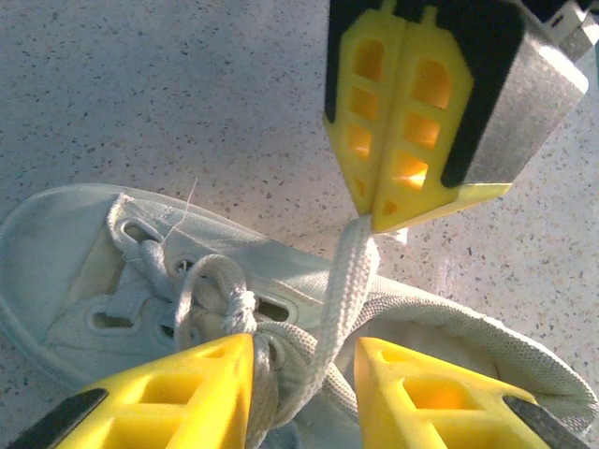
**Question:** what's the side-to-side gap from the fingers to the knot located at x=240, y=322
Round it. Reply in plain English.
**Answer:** 2 cm left, approximately.

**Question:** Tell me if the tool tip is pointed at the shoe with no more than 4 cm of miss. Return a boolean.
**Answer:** false

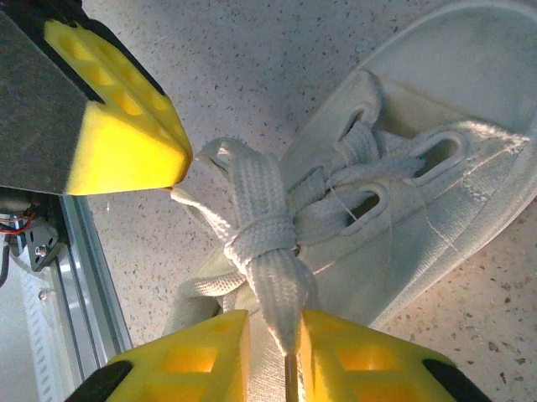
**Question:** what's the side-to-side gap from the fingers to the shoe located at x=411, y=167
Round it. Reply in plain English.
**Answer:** 5 cm right, approximately.

